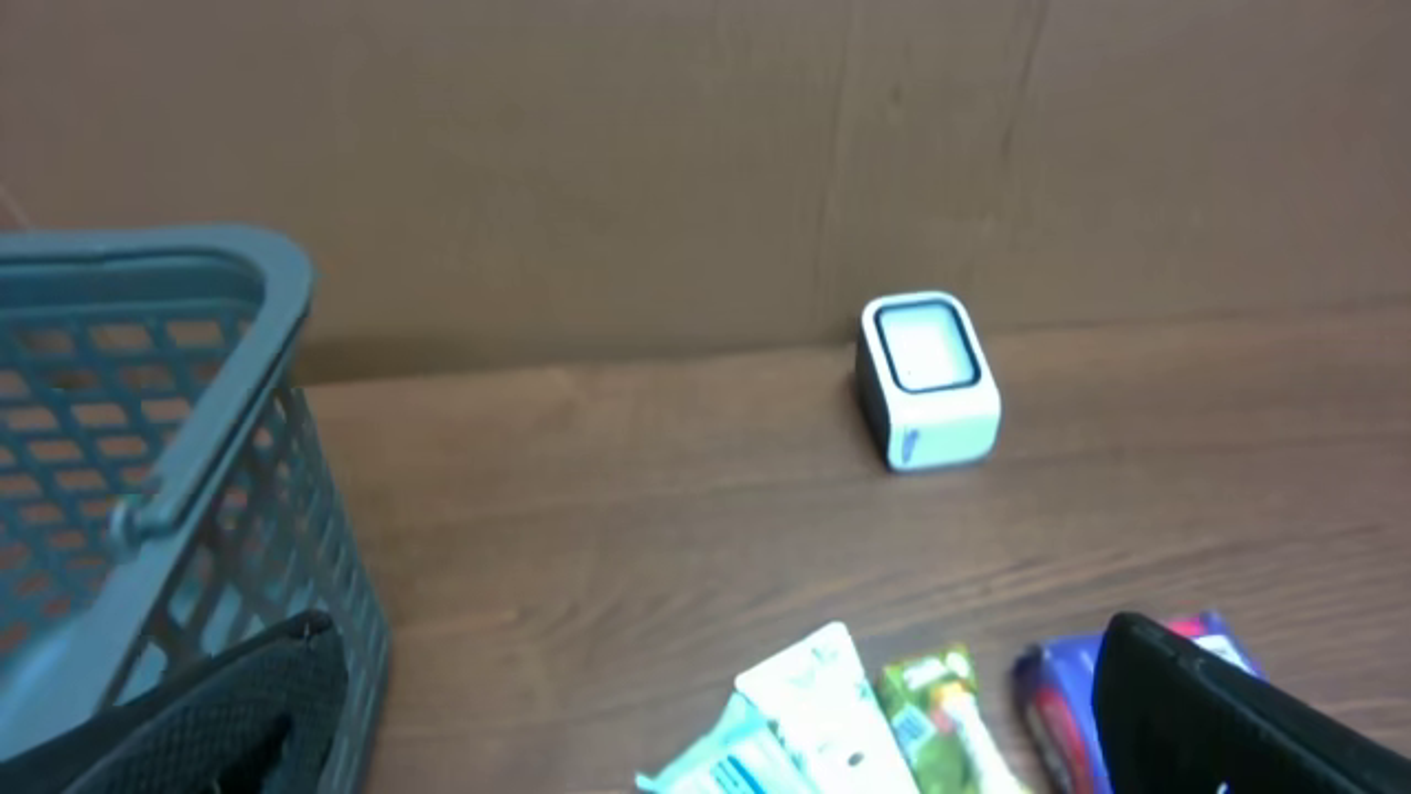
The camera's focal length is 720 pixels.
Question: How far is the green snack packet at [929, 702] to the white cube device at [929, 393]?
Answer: 9.3 in.

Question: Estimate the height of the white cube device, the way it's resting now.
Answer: 3.5 in.

